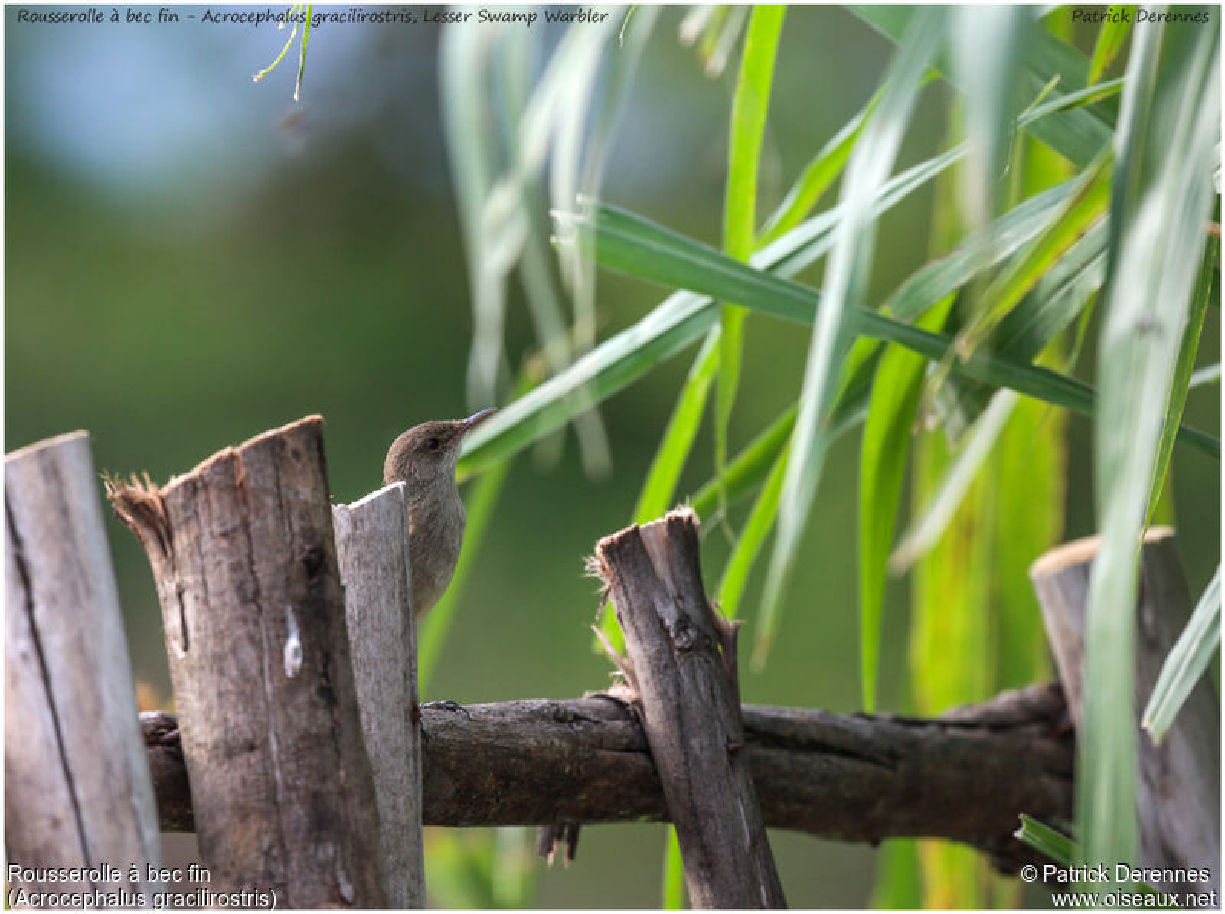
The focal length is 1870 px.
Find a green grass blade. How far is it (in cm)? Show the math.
Location: (662, 317)
Opposite edges: (466, 446), (1084, 103)
Size in pixels = √((1084 - 466)² + (446 - 103)²) = 707 px
True size ≈ 26.8 cm
Depth = focal length · true size / size in pixels = 1870 · 26.8 / 707 = 70.9 cm
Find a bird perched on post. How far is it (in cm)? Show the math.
Location: (431, 501)
Opposite edges: (423, 614), (432, 423)
Size in pixels = √((432 - 423)² + (614 - 423)²) = 191 px
True size ≈ 7.8 cm
Depth = focal length · true size / size in pixels = 1870 · 7.8 / 191 = 76.4 cm
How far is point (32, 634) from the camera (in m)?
0.512
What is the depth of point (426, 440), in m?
0.760
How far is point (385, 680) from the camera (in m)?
0.576
